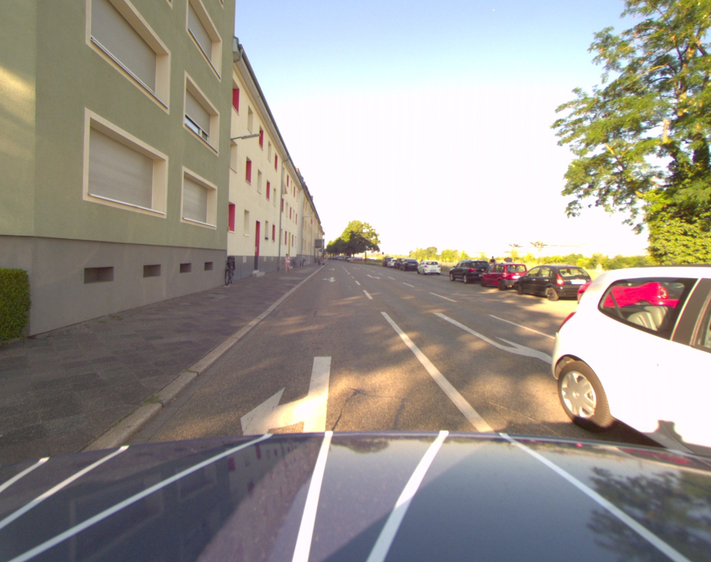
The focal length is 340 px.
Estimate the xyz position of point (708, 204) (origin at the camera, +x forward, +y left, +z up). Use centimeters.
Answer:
(1508, -1437, 319)

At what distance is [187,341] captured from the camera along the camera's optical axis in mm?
6235

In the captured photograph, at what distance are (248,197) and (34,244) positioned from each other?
14.4 meters

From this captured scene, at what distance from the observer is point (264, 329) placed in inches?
309

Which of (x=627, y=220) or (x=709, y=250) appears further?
(x=627, y=220)

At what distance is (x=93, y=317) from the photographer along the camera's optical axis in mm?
6470

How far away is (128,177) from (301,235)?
1444 inches

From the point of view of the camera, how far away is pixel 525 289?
17073 millimetres

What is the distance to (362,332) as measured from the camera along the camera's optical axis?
750cm

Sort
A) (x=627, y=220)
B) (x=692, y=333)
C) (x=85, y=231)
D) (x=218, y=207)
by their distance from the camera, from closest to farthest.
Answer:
(x=692, y=333)
(x=85, y=231)
(x=218, y=207)
(x=627, y=220)

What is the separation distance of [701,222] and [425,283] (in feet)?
41.9

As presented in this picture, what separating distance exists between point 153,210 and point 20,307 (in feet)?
15.8

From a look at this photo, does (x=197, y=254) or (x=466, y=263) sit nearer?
(x=197, y=254)

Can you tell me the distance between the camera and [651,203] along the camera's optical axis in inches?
637

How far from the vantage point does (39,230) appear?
16.5ft

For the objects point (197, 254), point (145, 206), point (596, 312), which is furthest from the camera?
point (197, 254)

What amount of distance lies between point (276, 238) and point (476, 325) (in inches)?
870

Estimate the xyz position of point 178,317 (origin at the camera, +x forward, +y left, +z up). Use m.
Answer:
(8.08, 4.39, -0.90)

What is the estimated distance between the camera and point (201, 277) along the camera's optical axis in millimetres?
11817

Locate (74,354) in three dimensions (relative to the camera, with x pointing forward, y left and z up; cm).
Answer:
(504, 440, -115)

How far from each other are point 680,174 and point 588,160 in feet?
11.3

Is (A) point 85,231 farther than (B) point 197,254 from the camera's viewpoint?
No

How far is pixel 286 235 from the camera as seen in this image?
34562 mm
